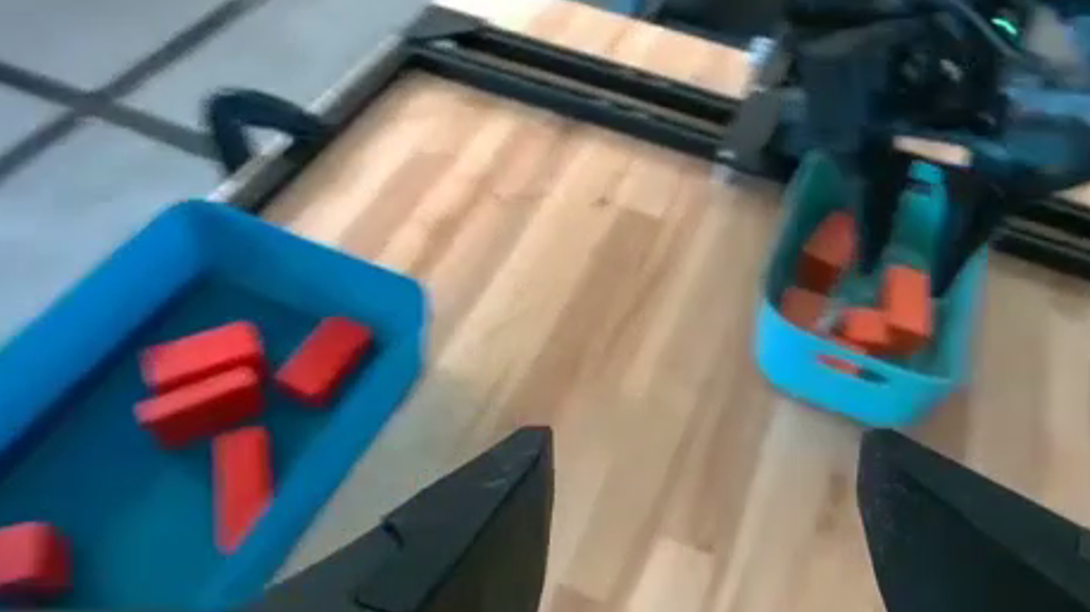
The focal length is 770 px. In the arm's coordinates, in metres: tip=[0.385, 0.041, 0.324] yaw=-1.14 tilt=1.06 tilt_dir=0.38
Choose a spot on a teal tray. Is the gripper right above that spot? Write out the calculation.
Teal tray: at (800, 363)
Spot straight below the gripper: below the image
Error right in the image ≈ 0.111 m
Error up in the image ≈ 0.252 m
Image right, in the arm's axes = (cos(yaw), sin(yaw)) = (cos(-1.14), sin(-1.14)) = (0.418, -0.909)
Image up, in the arm's axes = (-sin(yaw), cos(yaw)) = (0.909, 0.418)
Move = error right · image right + error up · image up = 0.111 · (0.418, -0.909) + 0.252 · (0.909, 0.418) = (0.275, 0.004) m
Goal = tip + move = (0.385, 0.041) + (0.275, 0.004) = (0.660, 0.045) m
Distance to move = √(0.275² + 0.004²) = 0.275 m
Lined up (within 0.02 m)? 0.275 ≥ 0.02, so no
